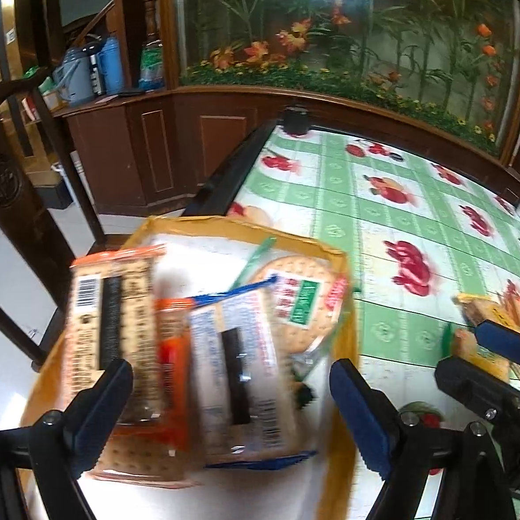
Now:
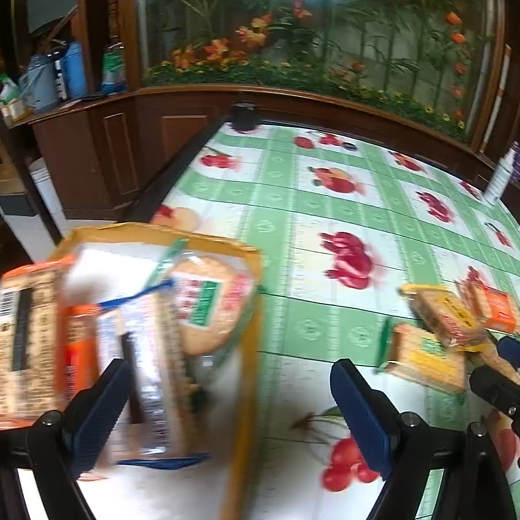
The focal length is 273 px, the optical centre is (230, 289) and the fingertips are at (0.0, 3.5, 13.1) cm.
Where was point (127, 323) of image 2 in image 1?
[232, 319]
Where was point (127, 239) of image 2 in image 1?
[208, 233]
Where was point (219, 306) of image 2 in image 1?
[319, 306]
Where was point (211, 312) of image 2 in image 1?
[311, 311]
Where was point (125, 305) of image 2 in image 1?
[228, 300]
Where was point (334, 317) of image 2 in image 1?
[403, 321]
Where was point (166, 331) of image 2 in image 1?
[274, 328]
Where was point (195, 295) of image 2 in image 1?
[293, 293]
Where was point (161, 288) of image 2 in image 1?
[266, 284]
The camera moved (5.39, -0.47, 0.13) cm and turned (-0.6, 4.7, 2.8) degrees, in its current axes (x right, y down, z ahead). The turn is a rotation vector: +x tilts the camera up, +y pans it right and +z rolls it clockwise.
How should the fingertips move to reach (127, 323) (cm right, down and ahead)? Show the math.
Match in image 1: (232, 319)
Lens distortion: small
Corrected for the turn = (232, 319) rotated by (0.6, -4.7, -2.8) degrees = (211, 317)
Parallax in x = 211 - 127 = 84 px
Pixels from centre = 211 - 230 = -19 px
Depth = (focal length * move right - pixels from centre * move ahead) / parallax = (273 * 5.39 - (-19) * 0.13) / 84 = (1471.47 - (-2.47)) / 84 = 1473.94 / 84 = 17.5 cm
Right of the camera ≈ -7.0 cm
Down from the camera ≈ 2.3 cm
Offset = (right, down, depth) - fingertips = (-7.0, 2.3, 17.5) - (0.0, 3.5, 13.1) = (-7.0, -1.2, 4.4) cm
Between the fingers? no
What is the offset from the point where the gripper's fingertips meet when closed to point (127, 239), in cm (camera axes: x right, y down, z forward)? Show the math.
Match in image 1: (208, 233)
Lens distortion: too large to triangulate
Depth ≈ 23.4 cm
Right of the camera ≈ -9.5 cm
Down from the camera ≈ -4.6 cm
Offset = (right, down, depth) - fingertips = (-9.5, -4.6, 23.4) - (0.0, 3.5, 13.1) = (-9.5, -8.1, 10.3) cm
Between the fingers? no
